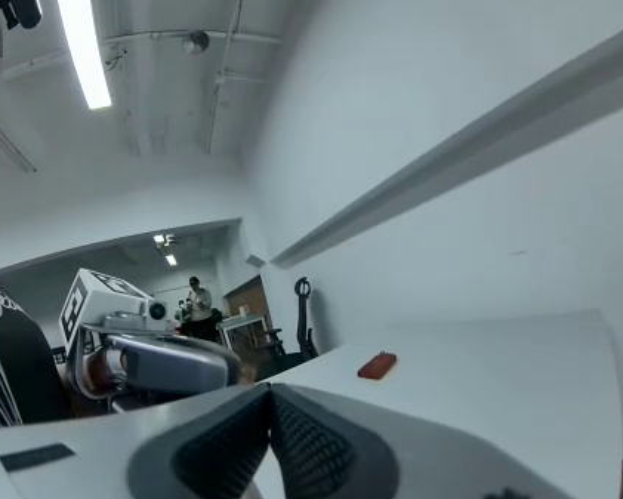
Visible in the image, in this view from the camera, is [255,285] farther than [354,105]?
Yes

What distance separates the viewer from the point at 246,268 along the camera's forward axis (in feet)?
11.63

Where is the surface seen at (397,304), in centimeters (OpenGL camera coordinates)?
(51.5, -31.6, -129.4)

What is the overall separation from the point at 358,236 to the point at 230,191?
1772 millimetres

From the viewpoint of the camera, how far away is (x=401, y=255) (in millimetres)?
1236

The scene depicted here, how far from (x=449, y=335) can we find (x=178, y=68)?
2.73 m

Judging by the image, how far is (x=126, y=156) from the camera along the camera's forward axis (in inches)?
80.62

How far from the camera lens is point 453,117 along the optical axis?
745 mm

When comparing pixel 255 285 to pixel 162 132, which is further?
pixel 255 285

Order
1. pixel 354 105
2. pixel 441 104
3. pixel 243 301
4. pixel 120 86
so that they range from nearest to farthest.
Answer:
1. pixel 441 104
2. pixel 354 105
3. pixel 120 86
4. pixel 243 301

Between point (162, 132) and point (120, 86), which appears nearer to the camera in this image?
point (120, 86)

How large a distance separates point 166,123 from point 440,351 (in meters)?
3.04

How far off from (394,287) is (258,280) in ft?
7.97

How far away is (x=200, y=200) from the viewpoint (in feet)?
7.72

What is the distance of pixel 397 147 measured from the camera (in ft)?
3.22

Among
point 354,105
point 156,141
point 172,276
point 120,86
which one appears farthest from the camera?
point 172,276

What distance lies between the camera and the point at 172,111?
6.367ft

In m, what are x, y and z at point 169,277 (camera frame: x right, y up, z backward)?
(-3.484, -0.657, -4.786)

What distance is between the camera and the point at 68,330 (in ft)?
0.38

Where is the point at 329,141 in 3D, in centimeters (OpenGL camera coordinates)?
(12.2, 66.9, -134.6)

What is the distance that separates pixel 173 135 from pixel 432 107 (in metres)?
2.71

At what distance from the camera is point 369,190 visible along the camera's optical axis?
116.7 cm

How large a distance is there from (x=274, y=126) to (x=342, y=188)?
1014 millimetres
